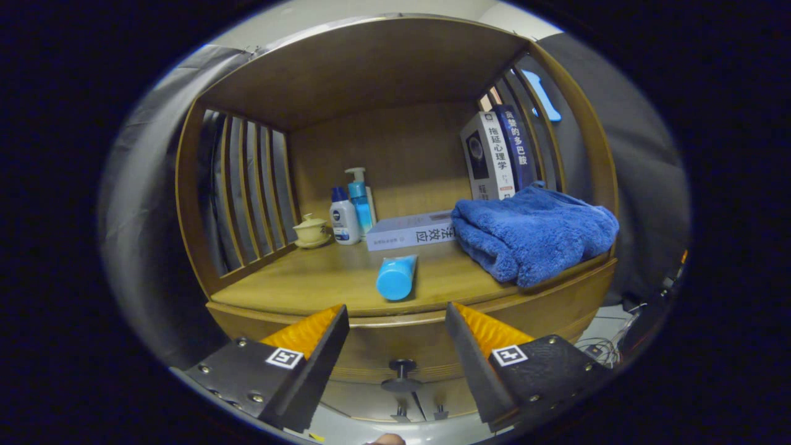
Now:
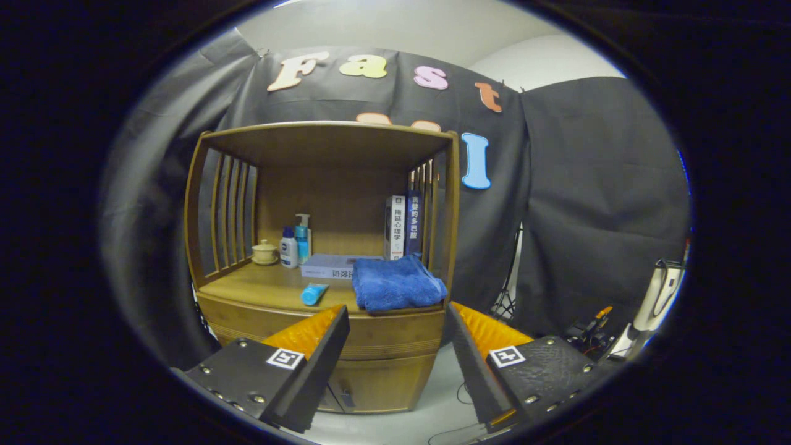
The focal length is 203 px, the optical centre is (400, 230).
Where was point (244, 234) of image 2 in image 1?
[280, 213]
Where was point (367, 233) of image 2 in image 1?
[446, 180]
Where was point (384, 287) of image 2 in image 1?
[547, 227]
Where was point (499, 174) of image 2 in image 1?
[562, 107]
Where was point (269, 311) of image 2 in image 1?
hidden
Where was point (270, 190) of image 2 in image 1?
[305, 154]
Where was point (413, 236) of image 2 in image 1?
[522, 161]
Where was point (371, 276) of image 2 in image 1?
[507, 216]
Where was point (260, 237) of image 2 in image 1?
[303, 214]
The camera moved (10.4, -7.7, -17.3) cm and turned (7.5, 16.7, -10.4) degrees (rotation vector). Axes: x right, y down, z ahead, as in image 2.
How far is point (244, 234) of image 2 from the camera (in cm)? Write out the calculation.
In image 1: (280, 213)
Lens distortion: too large to triangulate
Depth ≈ 50.5 cm
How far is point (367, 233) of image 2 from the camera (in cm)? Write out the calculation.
In image 1: (446, 180)
Lens distortion: too large to triangulate
Depth ≈ 68.3 cm
